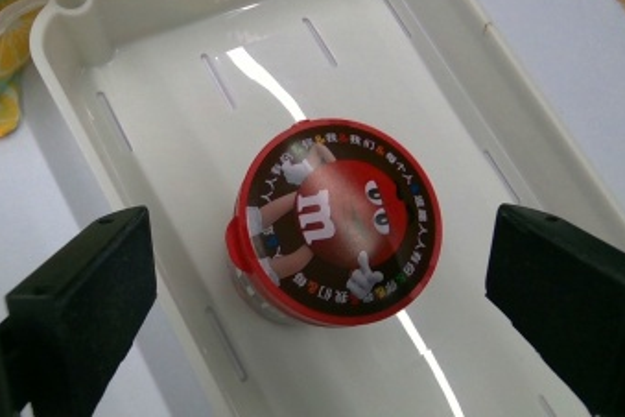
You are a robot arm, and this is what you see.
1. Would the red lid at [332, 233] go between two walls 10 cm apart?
Yes.
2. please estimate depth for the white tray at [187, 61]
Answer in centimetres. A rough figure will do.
21 cm.
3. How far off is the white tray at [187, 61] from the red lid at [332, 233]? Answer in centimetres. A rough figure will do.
14 cm.
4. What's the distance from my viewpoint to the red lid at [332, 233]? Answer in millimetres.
115 mm.
